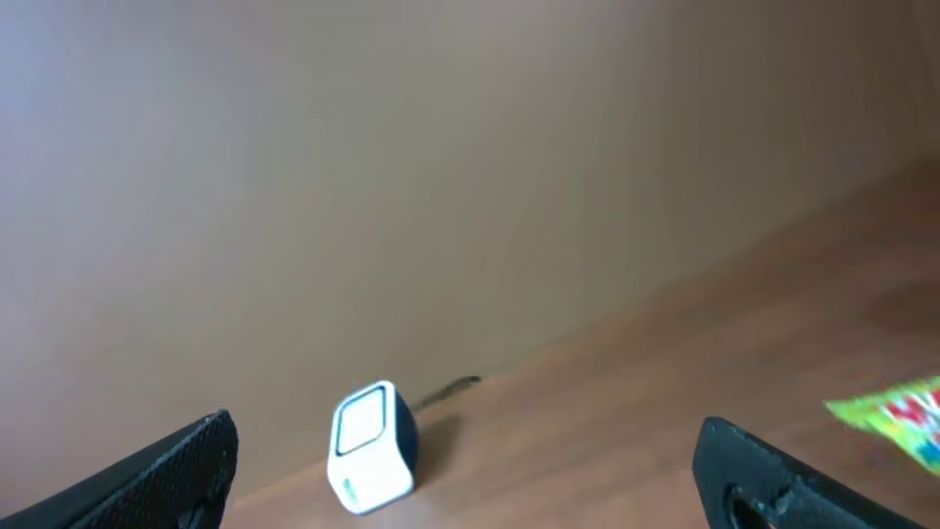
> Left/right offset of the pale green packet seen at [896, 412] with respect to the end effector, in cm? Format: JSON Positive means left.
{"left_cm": -24.2}
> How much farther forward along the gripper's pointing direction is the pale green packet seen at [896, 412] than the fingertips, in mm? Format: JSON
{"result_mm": 137}
